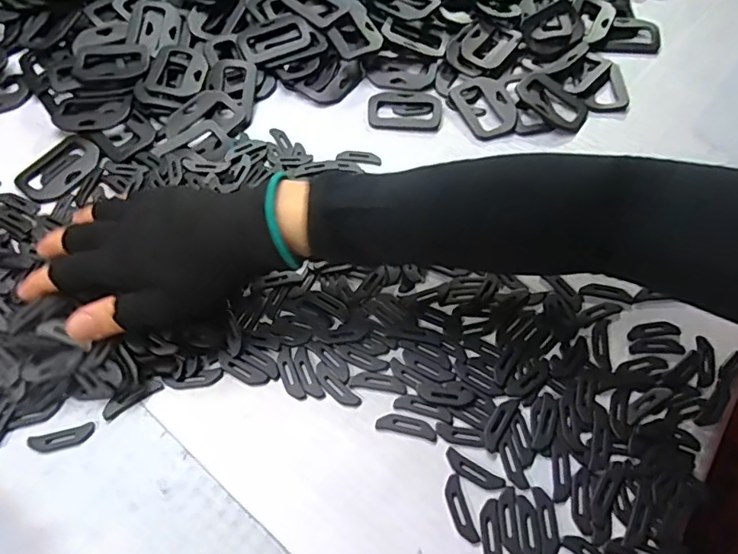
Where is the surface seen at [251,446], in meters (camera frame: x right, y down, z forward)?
(-0.068, 0.098, 0.312)

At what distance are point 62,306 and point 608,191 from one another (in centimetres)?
32.2

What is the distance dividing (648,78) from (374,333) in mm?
361

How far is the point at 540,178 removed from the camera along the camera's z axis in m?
0.303

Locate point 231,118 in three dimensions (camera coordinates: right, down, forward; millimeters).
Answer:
(-114, -131, 446)

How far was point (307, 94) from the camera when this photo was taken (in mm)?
462

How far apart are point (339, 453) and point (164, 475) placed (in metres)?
0.098

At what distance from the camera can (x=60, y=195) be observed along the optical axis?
0.402 meters

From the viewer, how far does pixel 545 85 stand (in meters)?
0.464

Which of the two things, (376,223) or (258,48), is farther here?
(258,48)

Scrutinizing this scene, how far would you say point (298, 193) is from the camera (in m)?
0.301

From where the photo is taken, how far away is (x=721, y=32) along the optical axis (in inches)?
21.18

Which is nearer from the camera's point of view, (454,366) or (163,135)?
(454,366)

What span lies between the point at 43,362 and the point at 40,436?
43mm

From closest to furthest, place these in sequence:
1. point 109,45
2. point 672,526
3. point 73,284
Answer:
point 672,526 < point 73,284 < point 109,45

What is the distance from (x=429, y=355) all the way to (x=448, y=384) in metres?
0.023

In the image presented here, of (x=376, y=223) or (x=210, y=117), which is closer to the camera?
(x=376, y=223)

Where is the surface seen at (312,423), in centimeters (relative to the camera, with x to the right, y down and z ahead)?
(-3.3, 8.7, 31.8)

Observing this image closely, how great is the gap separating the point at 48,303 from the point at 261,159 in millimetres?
181

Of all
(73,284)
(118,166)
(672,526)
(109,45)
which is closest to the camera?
(672,526)

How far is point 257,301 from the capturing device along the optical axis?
36.1cm

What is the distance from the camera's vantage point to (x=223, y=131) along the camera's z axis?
429 mm

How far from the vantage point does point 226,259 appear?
1.122 feet
